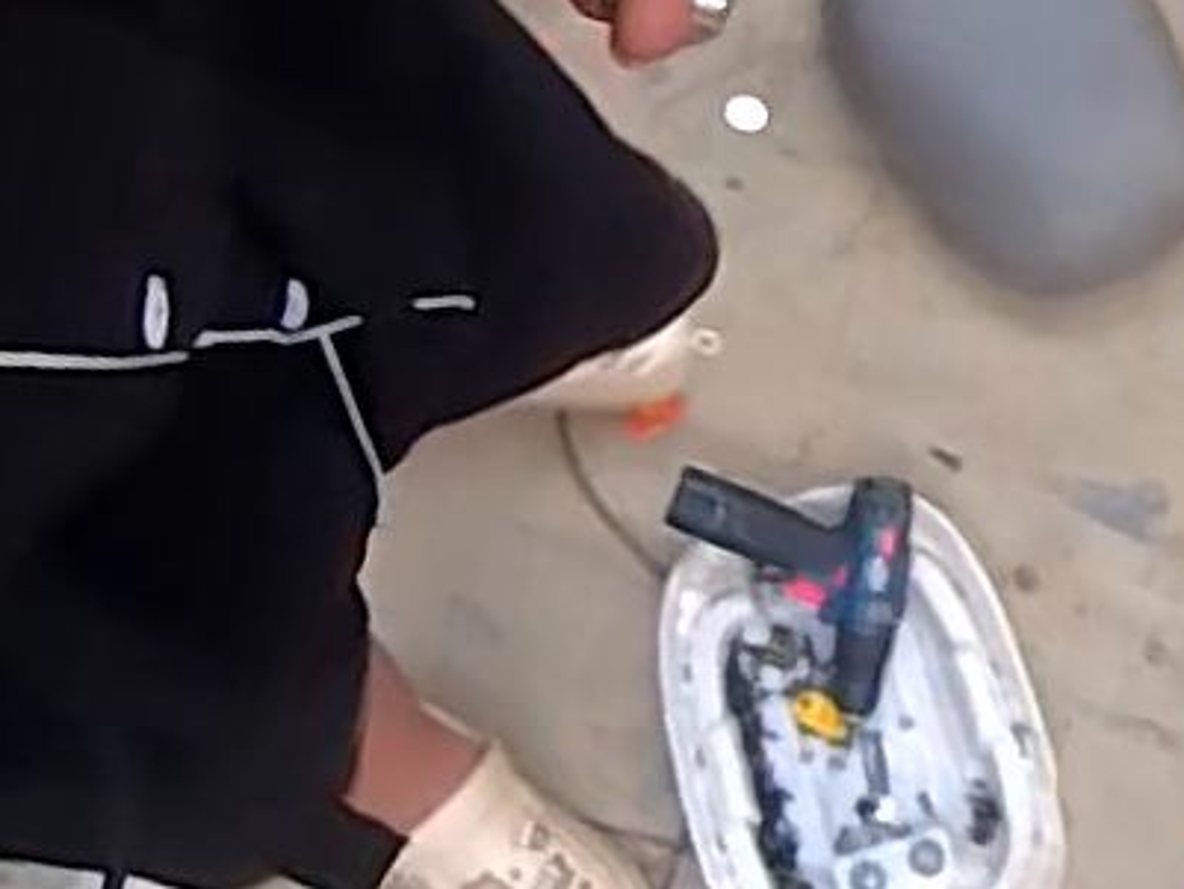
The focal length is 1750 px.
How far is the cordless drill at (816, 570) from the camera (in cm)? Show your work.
Opposite edges: (861, 478), (860, 721)
Physical span ≈ 18.9 cm
Span in pixels = sqrt((861 - 860)^2 + (721 - 478)^2) = 243 px
Depth = focal length * physical span / span in pixels = 1750 * 18.9 / 243 = 136.1 cm
